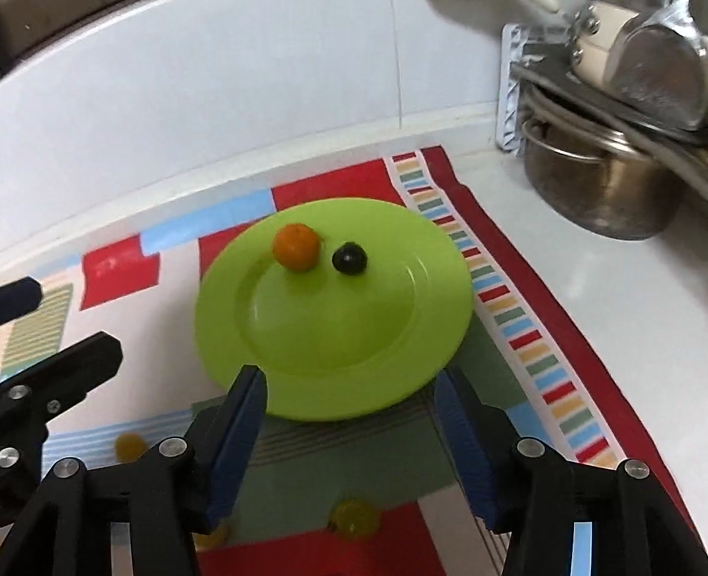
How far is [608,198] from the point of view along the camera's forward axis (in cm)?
29.4

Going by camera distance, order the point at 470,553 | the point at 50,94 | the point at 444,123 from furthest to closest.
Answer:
the point at 444,123 → the point at 50,94 → the point at 470,553

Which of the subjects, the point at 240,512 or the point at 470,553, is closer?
the point at 470,553

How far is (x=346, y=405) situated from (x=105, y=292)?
0.961 ft

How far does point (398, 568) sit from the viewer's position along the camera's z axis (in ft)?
0.58

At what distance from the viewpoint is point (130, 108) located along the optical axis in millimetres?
302

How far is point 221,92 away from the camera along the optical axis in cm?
32.4

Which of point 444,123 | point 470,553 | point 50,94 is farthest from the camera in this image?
point 444,123

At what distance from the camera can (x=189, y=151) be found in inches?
14.11

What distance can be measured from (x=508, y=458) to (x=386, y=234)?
27.8cm

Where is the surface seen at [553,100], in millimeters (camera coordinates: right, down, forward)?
(187, -172, 292)

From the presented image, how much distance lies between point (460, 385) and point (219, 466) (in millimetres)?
66

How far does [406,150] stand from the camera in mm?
410

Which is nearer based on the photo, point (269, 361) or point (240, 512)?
point (240, 512)

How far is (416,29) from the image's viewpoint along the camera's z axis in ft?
1.07

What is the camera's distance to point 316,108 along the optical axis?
0.37 metres

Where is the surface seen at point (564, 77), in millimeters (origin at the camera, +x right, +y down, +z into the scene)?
(205, -200, 289)

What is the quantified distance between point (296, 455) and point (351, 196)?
0.857 ft

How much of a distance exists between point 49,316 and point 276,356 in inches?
11.65

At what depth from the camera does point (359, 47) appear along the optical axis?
13.00 inches

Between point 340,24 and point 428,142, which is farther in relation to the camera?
point 428,142

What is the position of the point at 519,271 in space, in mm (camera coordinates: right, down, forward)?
(143, -13, 311)

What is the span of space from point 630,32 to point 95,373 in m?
0.39
